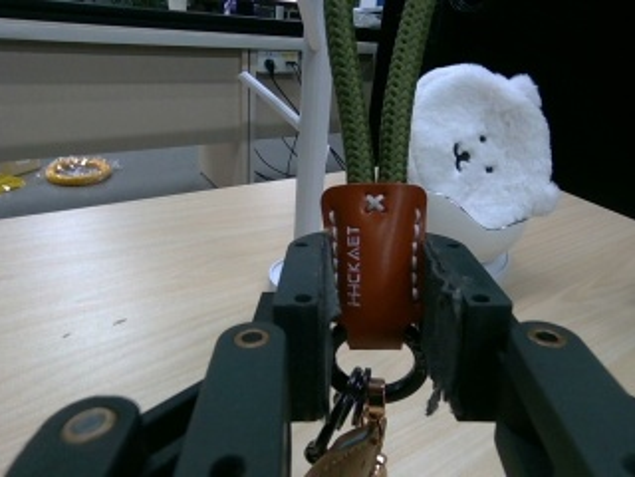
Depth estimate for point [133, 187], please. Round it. 201 cm
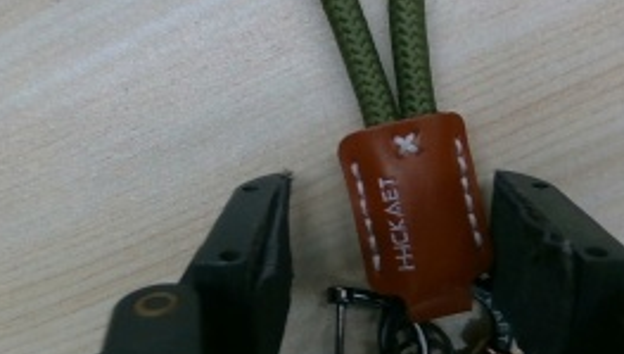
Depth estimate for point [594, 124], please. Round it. 10 cm
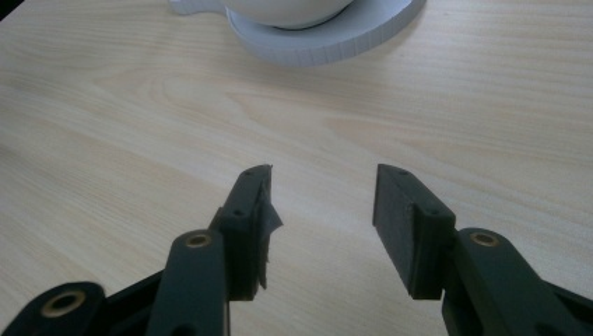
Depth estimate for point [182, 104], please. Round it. 24 cm
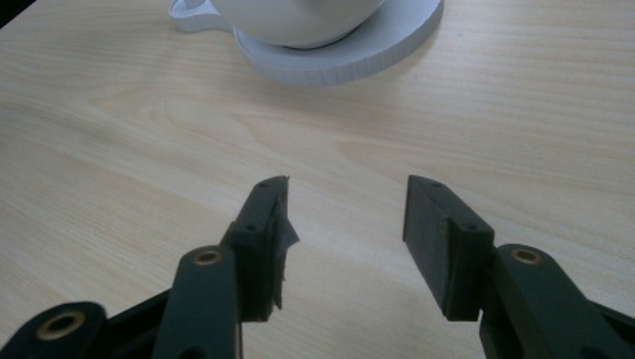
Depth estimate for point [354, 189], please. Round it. 18 cm
